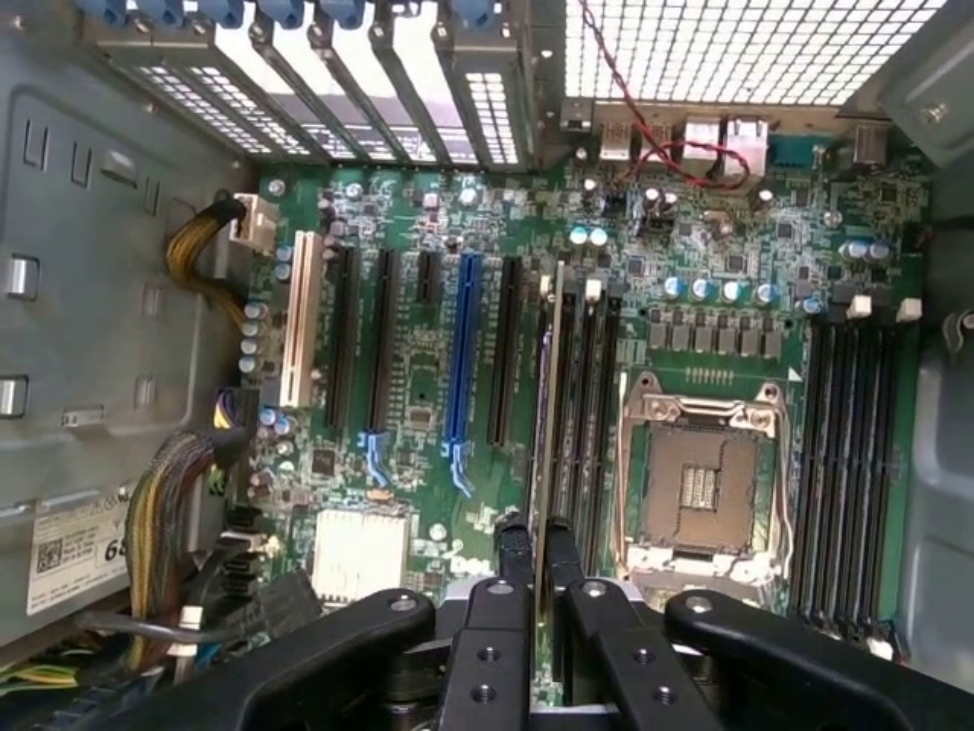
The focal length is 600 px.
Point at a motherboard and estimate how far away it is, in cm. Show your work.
Location: (664, 364)
Endpoints: (240, 360), (912, 400)
Span in the image = √((912 - 240)² + (400 - 360)²) = 673 px
Actual span ≈ 31.5 cm
Distance = focal length × actual span / span in the image = 600 × 31.5 / 673 = 28.1 cm
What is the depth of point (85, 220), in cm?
21.1
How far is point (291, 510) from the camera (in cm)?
30.2
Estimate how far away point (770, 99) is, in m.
0.236
